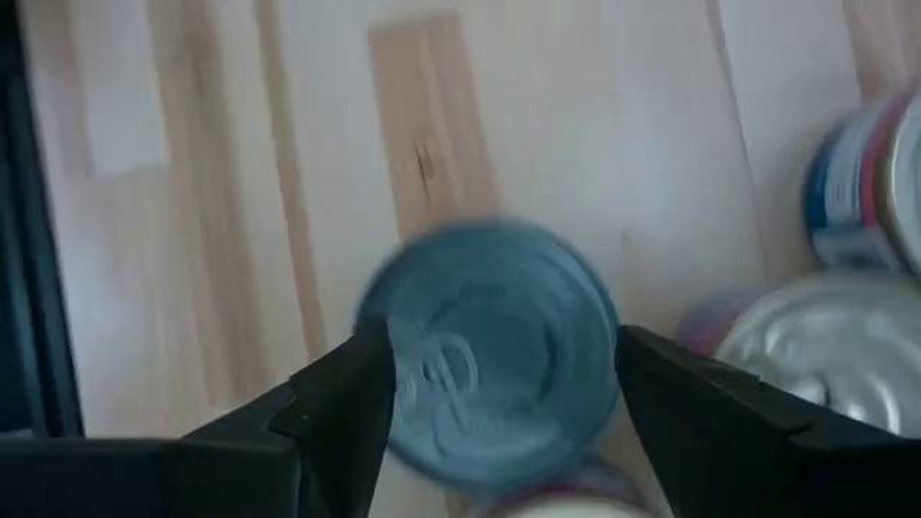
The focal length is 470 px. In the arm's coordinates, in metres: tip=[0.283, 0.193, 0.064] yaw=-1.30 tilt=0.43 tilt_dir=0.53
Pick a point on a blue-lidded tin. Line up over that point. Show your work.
Blue-lidded tin: at (488, 343)
Spot straight below the gripper: (516, 330)
Offset right in the picture ≈ -0.008 m
Offset up in the picture ≈ -0.004 m
Picture right, in the arm's axes = (cos(yaw), sin(yaw)) = (cos(-1.30), sin(-1.30)) = (0.267, -0.964)
Picture up, in the arm's axes = (-sin(yaw), cos(yaw)) = (0.964, 0.267)
Move = offset right × picture right + offset up × picture up = -0.008 × (0.267, -0.964) + (-0.004) × (0.964, 0.267) = (-0.006, 0.007) m
Goal = tip + move = (0.283, 0.193) + (-0.006, 0.007) = (0.277, 0.200) m
Length of the move = √((-0.006)² + 0.007²) = 0.009 m
Lined up before moving (within 0.02 m)? 0.009 < 0.02, so yes
